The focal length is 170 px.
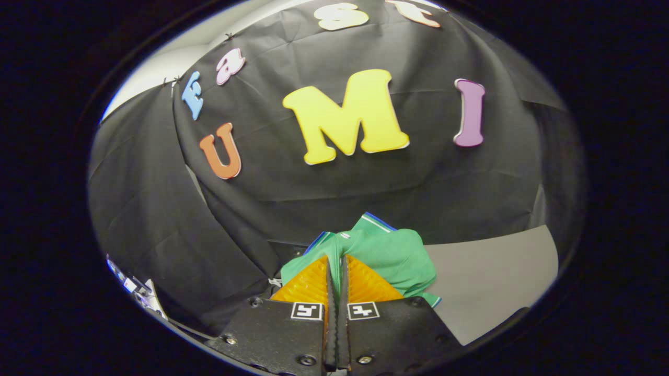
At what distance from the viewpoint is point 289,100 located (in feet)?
1.555

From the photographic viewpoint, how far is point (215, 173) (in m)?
0.726

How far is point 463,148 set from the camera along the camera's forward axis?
454 mm

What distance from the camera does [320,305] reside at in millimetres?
60

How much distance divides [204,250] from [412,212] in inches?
47.69

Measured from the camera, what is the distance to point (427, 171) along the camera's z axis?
531 mm

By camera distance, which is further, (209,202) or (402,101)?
(209,202)

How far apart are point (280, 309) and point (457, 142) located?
63.7 cm

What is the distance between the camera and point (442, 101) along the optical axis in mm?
387

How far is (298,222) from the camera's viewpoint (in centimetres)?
77.3

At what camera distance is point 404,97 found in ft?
1.358

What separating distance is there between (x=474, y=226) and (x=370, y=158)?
0.632m

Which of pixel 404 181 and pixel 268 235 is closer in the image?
pixel 404 181

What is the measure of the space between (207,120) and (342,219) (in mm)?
880

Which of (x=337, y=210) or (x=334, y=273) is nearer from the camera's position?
(x=334, y=273)

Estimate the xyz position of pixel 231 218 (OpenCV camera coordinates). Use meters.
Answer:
(-0.673, 0.198, 0.884)

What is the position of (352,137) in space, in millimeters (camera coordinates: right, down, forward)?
(40, -195, 513)
